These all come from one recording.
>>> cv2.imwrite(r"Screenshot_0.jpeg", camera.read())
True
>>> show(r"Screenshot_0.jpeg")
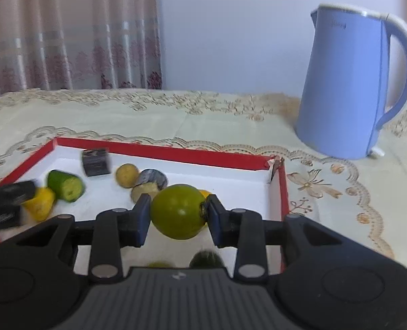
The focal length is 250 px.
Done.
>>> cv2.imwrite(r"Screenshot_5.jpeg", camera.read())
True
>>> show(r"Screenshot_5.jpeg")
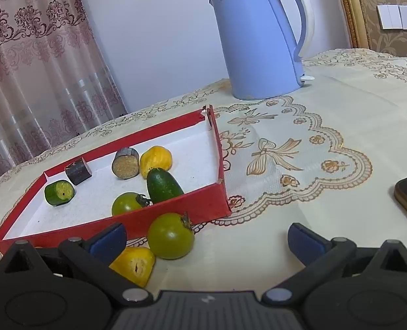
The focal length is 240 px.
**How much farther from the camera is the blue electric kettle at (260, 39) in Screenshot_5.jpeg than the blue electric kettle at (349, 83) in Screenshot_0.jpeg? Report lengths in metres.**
0.072

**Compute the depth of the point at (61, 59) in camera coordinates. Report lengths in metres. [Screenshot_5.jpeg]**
1.064

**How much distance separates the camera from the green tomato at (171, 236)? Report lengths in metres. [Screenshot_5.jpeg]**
0.167

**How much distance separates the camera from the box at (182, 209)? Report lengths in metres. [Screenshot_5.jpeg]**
0.190

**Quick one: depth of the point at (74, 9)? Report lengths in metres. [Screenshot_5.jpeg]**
1.076

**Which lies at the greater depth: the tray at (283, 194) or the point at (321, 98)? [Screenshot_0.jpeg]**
point at (321, 98)

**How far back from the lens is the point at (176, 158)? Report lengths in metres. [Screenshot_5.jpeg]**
0.316

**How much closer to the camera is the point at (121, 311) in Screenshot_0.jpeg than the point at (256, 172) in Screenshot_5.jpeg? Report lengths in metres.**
0.194

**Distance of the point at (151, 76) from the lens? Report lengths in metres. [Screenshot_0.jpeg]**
1.335

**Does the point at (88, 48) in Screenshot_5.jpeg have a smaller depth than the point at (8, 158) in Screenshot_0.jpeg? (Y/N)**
N

